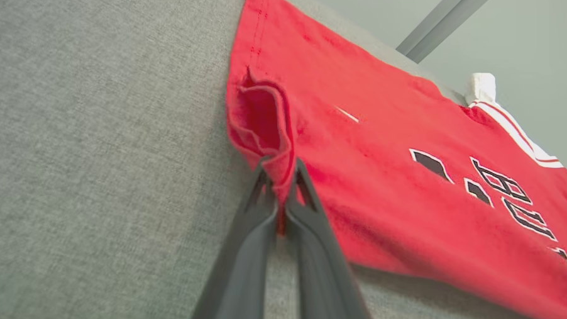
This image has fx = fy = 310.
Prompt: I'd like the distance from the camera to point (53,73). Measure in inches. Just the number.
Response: 5.1

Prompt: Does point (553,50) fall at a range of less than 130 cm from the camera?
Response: Yep.

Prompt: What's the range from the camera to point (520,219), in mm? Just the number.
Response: 253

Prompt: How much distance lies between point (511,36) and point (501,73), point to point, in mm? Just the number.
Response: 89

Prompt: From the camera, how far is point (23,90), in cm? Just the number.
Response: 11.9

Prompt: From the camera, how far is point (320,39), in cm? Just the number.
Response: 25.3

